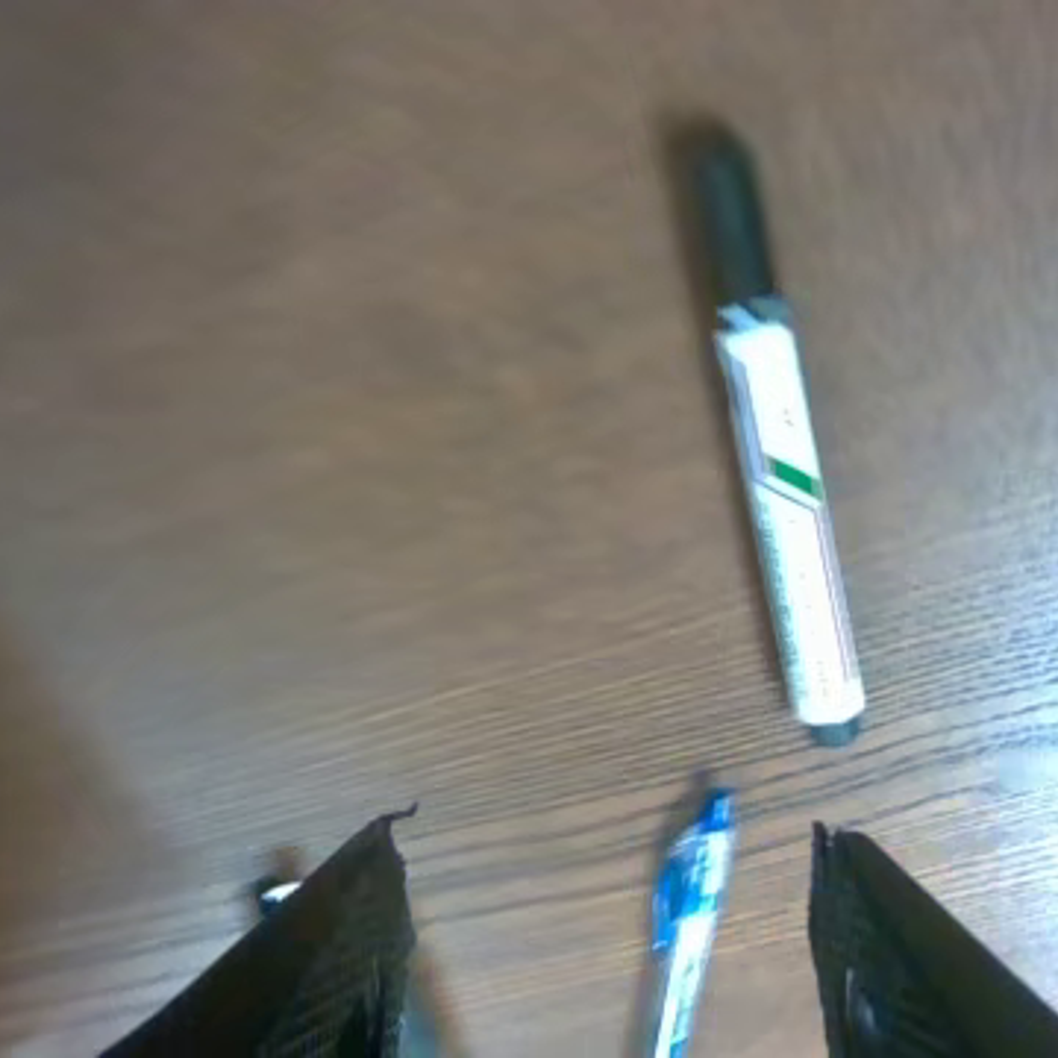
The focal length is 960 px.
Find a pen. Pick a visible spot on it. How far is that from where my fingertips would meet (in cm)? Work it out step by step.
Where the fingertips would meet: pixel (612, 876), depth ≈ 9.5 cm
Pen: pixel (756, 348), depth ≈ 20.5 cm
Ahead = object depth - fingertip depth = 20.5 - 9.5 = 11.0 cm
Right of the fingertips ≈ 3.1 cm
Down from the fingertips ≈ -7.3 cm
Straight-line distance = √(ahead² + right² + down²) = √(11.0² + 3.1² + (-7.3)²) = 13.6 cm
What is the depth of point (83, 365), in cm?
23.7
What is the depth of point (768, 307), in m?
0.20
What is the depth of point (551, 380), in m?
0.23
